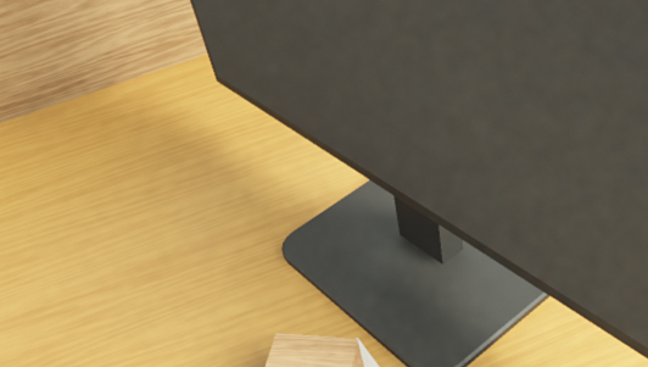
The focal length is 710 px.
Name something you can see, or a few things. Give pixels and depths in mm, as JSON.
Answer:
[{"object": "monitor", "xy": [547, 129], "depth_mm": 406}]

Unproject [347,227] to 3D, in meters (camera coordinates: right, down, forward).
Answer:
(0.022, 0.042, 0.671)

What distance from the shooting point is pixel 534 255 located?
1.576ft

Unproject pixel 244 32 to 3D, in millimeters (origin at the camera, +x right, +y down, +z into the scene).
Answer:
(-75, -141, 668)

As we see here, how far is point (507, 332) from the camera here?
0.559 meters

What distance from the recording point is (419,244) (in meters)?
0.630

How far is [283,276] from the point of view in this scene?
0.652 meters

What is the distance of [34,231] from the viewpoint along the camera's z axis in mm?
771

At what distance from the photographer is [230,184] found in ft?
2.526

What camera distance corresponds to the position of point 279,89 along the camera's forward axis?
672 millimetres

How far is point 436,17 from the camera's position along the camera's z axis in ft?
1.421
